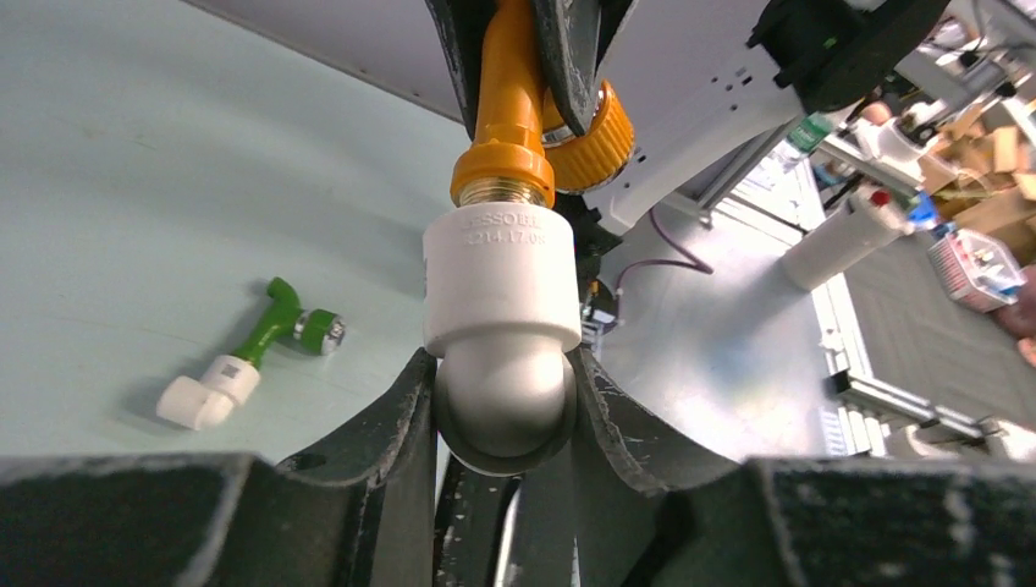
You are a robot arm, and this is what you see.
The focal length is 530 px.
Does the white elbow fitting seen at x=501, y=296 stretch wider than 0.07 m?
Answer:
no
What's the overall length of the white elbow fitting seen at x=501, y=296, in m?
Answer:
0.060
